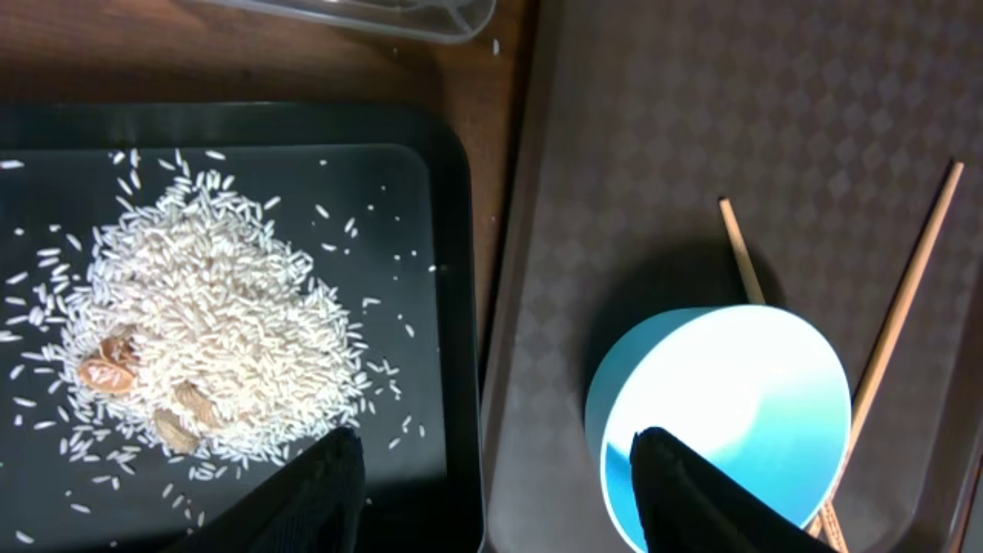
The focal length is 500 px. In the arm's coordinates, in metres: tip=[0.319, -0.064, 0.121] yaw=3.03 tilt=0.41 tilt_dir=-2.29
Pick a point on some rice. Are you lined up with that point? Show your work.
Rice: pixel (215, 332)
Going straight down, the gripper lands at: (423, 320)
Error right in the image ≈ -0.080 m
Error up in the image ≈ 0.001 m
Image right, in the arm's axes = (cos(yaw), sin(yaw)) = (cos(3.03), sin(3.03)) = (-0.994, 0.111)
Image up, in the arm's axes = (-sin(yaw), cos(yaw)) = (-0.111, -0.994)
Move = error right * image right + error up * image up = -0.080 * (-0.994, 0.111) + 0.001 * (-0.111, -0.994) = (0.079, -0.010) m
New position = tip + move = (0.319, -0.064) + (0.079, -0.010) = (0.398, -0.074) m
Length of the move = sqrt(0.079^2 + (-0.010)^2) = 0.080 m
Lined up (within 0.02 m)? 0.080 >= 0.02, so no
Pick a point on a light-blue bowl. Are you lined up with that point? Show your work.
Light-blue bowl: pixel (722, 407)
Going straight down, the gripper lands at: (423, 320)
Error right in the image ≈ 0.152 m
Error up in the image ≈ -0.051 m
Image right, in the arm's axes = (cos(yaw), sin(yaw)) = (cos(3.03), sin(3.03)) = (-0.994, 0.111)
Image up, in the arm's axes = (-sin(yaw), cos(yaw)) = (-0.111, -0.994)
Move = error right * image right + error up * image up = 0.152 * (-0.994, 0.111) + (-0.051) * (-0.111, -0.994) = (-0.145, 0.068) m
New position = tip + move = (0.319, -0.064) + (-0.145, 0.068) = (0.174, 0.004) m
Length of the move = sqrt((-0.145)^2 + 0.068^2) = 0.160 m
Lined up (within 0.02 m)? 0.160 >= 0.02, so no
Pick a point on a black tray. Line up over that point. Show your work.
Black tray: pixel (409, 200)
Going straight down, the gripper lands at: (423, 320)
Error right in the image ≈ -0.006 m
Error up in the image ≈ 0.052 m
Image right, in the arm's axes = (cos(yaw), sin(yaw)) = (cos(3.03), sin(3.03)) = (-0.994, 0.111)
Image up, in the arm's axes = (-sin(yaw), cos(yaw)) = (-0.111, -0.994)
Move = error right * image right + error up * image up = -0.006 * (-0.994, 0.111) + 0.052 * (-0.111, -0.994) = (0.000, -0.052) m
New position = tip + move = (0.319, -0.064) + (0.000, -0.052) = (0.319, -0.116) m
Length of the move = sqrt(0.000^2 + (-0.052)^2) = 0.052 m
Lined up before the move (within 0.02 m)? 0.052 >= 0.02, so no
